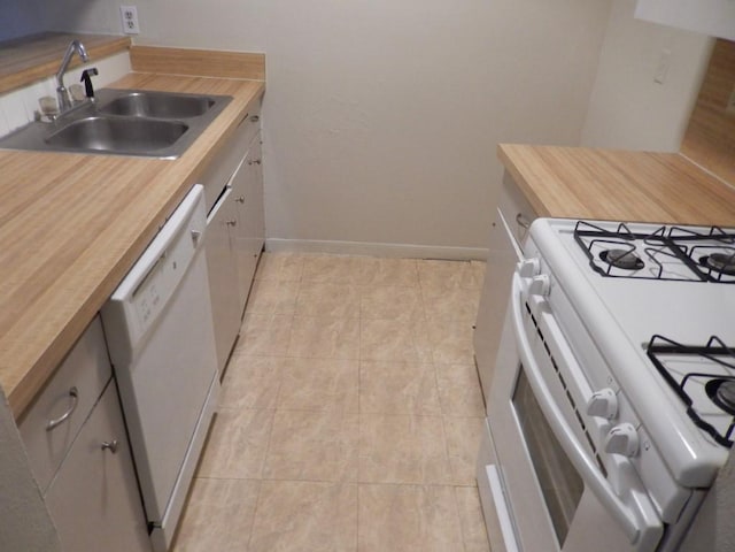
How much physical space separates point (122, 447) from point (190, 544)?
0.56m

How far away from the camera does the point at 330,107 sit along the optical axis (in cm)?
269

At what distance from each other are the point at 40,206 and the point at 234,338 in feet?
3.59

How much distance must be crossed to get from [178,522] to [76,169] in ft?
3.46

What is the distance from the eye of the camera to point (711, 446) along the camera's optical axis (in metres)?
0.66

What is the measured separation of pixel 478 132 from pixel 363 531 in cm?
199

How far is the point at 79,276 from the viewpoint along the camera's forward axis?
0.96 m

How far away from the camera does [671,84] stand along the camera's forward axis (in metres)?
1.94

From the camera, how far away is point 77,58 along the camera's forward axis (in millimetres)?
2072

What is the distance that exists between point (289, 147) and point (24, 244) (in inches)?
72.4

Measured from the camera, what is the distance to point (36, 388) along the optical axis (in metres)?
0.77

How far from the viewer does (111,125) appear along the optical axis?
77.7 inches

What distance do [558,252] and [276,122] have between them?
6.44ft

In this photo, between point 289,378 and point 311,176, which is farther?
point 311,176

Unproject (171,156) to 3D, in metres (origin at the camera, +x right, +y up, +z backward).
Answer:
(-0.57, 0.35, -1.54)

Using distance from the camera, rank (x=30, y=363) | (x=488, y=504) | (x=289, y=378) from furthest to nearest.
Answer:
(x=289, y=378), (x=488, y=504), (x=30, y=363)

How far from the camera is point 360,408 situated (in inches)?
79.7

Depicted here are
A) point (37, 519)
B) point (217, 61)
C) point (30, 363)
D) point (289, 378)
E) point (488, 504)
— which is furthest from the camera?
point (217, 61)

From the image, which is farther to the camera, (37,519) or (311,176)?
(311,176)

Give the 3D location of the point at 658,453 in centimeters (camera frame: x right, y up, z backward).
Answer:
(39, -24, -70)

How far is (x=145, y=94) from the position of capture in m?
2.24

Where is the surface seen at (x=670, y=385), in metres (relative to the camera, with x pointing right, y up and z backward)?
(0.44, -0.16, -0.76)

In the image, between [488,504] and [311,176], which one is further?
[311,176]
